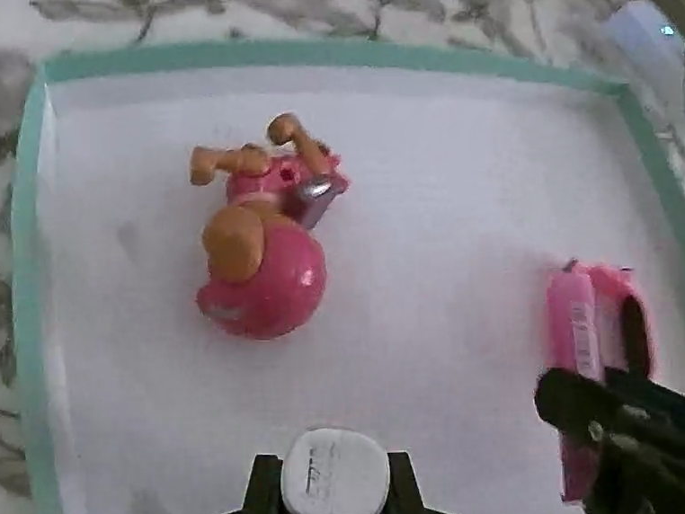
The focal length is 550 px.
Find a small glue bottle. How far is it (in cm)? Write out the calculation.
Position in the image: (334, 492)
Edges: (281, 492), (387, 492)
Apparent span = 387 − 281 = 106 px
Physical span ≈ 2.0 cm
Distance from the camera = focal length × physical span / apparent span = 550 × 2.0 / 106 = 10.4 cm
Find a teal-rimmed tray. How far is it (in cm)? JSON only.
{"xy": [25, 215], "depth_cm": 15.1}
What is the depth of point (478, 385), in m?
0.201
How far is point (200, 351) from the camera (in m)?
0.178
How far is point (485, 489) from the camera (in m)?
0.190
